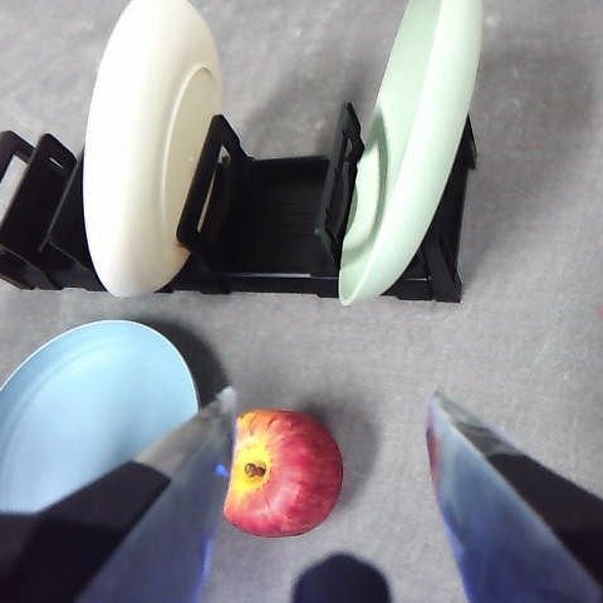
Moving the rack at (274, 226) over to the cream-white plate at (148, 151) requires a horizontal shift in the frame to the left.
Which way the rack at (274, 226) moves to reach the sage-green plate at (411, 140), left or right in the image: right.
Increasing the gripper's distance from the apple at (287, 471) requires a lateral move to the right.
Considering only the image's vertical axis, the way the rack at (274, 226) lies from the apple at (287, 471) is up.
the sage-green plate at (411, 140) is the destination; in depth from the camera, the rack at (274, 226) goes closer
